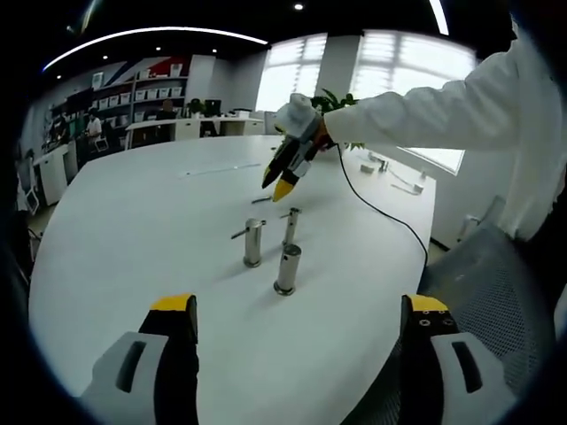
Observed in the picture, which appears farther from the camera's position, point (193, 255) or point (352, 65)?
point (352, 65)

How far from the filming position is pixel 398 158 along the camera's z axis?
6.749 feet

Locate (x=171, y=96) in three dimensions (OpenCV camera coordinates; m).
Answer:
(-3.149, -3.023, 3.248)

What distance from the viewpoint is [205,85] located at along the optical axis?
3.743 metres

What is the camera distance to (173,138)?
2251mm

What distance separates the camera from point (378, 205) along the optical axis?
20.06 inches

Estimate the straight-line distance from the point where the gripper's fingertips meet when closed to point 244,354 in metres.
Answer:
0.092

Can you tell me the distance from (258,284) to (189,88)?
5.450 meters

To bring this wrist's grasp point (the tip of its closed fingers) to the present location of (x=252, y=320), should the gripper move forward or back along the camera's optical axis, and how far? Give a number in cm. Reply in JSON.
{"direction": "forward", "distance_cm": 5.8}

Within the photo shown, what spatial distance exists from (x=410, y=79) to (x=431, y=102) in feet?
8.028

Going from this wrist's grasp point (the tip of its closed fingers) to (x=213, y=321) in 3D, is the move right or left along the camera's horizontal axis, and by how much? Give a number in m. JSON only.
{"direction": "left", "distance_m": 0.088}

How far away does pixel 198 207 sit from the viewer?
1.088ft

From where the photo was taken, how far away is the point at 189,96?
11.778 feet

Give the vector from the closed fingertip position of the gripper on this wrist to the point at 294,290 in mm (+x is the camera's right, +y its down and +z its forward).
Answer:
(-5, 33, 102)

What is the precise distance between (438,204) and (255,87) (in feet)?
14.057

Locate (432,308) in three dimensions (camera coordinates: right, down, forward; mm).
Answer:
(79, 53, 77)

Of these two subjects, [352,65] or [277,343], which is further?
[352,65]

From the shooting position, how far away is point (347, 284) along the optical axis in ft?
0.792

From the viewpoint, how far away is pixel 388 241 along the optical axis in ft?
1.169

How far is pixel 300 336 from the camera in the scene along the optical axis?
0.549ft

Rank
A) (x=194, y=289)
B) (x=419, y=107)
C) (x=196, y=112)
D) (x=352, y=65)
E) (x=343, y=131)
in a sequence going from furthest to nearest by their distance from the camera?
(x=196, y=112) > (x=352, y=65) > (x=343, y=131) > (x=419, y=107) > (x=194, y=289)

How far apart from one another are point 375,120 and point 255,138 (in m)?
0.994

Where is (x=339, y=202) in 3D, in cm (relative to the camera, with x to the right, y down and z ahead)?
(11.3, -3.6, 47.3)

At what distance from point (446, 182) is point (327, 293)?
2346mm

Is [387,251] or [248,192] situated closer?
[387,251]

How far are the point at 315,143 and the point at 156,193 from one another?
1.203ft

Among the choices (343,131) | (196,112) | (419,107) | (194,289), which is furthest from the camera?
(196,112)
